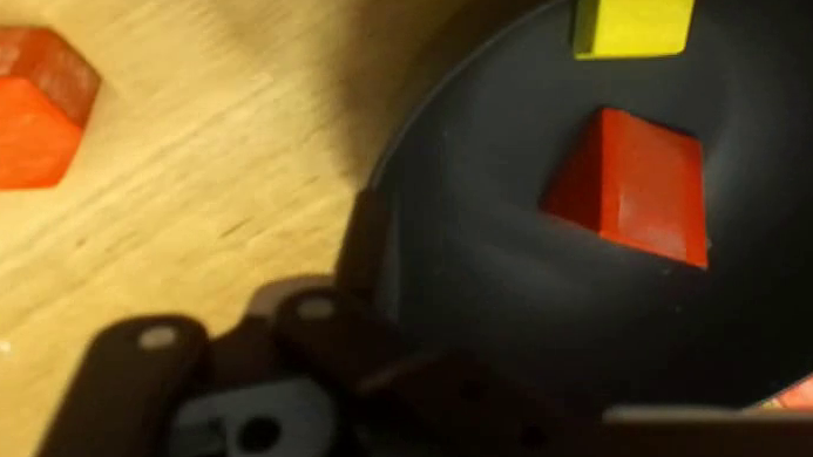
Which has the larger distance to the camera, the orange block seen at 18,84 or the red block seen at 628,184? The red block
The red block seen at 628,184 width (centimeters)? Approx. 4.6 centimeters
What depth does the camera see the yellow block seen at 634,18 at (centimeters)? Approx. 23.9 centimeters
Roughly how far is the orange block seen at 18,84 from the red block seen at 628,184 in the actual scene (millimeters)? Approx. 170 millimeters
